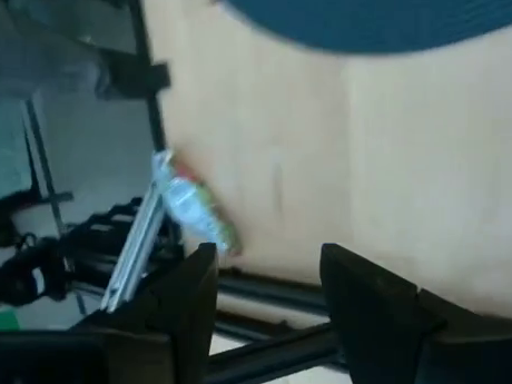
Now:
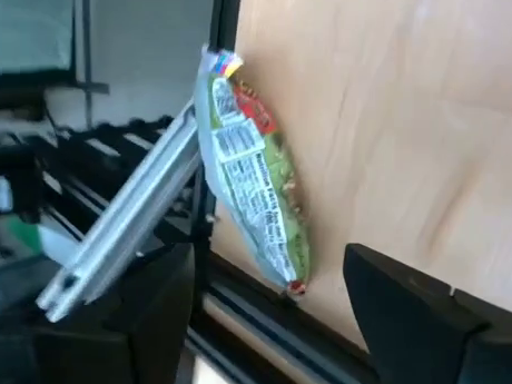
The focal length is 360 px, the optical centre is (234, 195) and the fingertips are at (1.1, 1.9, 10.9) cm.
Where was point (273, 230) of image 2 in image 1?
[211, 229]
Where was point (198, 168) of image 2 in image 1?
[166, 213]
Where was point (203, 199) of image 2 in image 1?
[173, 232]
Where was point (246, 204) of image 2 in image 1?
[195, 221]
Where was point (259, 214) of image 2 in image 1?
[203, 223]
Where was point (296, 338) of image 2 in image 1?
[255, 287]
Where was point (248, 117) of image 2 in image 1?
[184, 177]
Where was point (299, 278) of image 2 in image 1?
[234, 249]
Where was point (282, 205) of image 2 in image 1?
[212, 215]
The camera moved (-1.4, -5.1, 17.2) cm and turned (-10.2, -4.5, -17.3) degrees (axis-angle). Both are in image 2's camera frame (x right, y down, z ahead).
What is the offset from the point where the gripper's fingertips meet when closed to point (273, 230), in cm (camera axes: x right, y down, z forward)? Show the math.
Match in image 1: (211, 229)
Lens distortion: small
With the camera's turn undone = (211, 229) rotated by (10.2, 4.5, 17.3) degrees = (240, 162)
Parallax in y = 162 - 230 = -68 px
Pixels from centre = 162 - 195 = -33 px
Depth = (focal length × move down - pixels from centre × move ahead) / parallax = (360 × (-5.1) - (-33) × 17.2) / (-68) = (-1836 - (-567.6)) / (-68) = -1268.4 / (-68) = 18.7 cm
Right of the camera = (x - centre x) × depth / focal length = (273 - 234) × 18.7 / 360 = 2.0 cm
Down from the camera = (y - centre y) × depth / focal length = (230 - 195) × 18.7 / 360 = 1.8 cm
From the fingertips = (right, down, depth) - fingertips = (2.0, 1.8, 18.7) - (1.1, 1.9, 10.9) = (0.9, -0.1, 7.8) cm
If I closed now, would that point be between the fingertips? no
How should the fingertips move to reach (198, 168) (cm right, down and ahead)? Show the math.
Match in image 1: (166, 213)
Lens distortion: small
With the camera's turn undone = (166, 213) rotated by (10.2, 4.5, 17.3) degrees = (201, 133)
Parallax in y = 133 - 168 = -35 px
Pixels from centre = 133 - 195 = -62 px
Depth = (focal length × move down - pixels from centre × move ahead) / parallax = (360 × (-5.1) - (-62) × 17.2) / (-35) = (-1836 - (-1066.4)) / (-35) = -769.6 / (-35) = 22.0 cm
Right of the camera = (x - centre x) × depth / focal length = (198 - 234) × 22.0 / 360 = -2.2 cm
Down from the camera = (y - centre y) × depth / focal length = (168 - 195) × 22.0 / 360 = -1.6 cm
From the fingertips = (right, down, depth) - fingertips = (-2.2, -1.6, 22.0) - (1.1, 1.9, 10.9) = (-3.3, -3.5, 11.1) cm
If I closed now, would that point be between the fingertips? no
